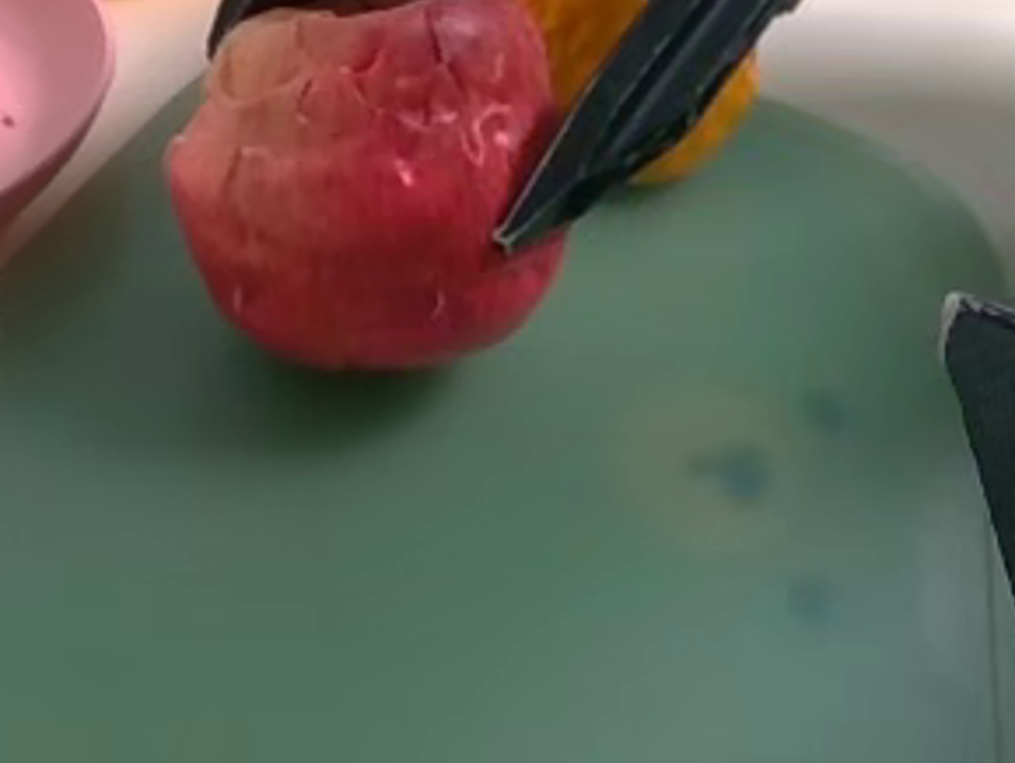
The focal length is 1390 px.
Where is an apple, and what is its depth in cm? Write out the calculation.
Pixel: (372, 176)
Edges: (341, 4), (399, 370)
Size in pixels = √((399 - 341)² + (370 - 4)²) = 371 px
Actual size ≈ 6.6 cm
Depth = focal length × actual size / size in pixels = 1390 × 6.6 / 371 = 24.7 cm
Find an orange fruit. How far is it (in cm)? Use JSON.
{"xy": [565, 1], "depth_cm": 31.5}
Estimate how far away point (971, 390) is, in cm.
9.6
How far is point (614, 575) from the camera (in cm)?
23.8
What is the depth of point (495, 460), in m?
0.26
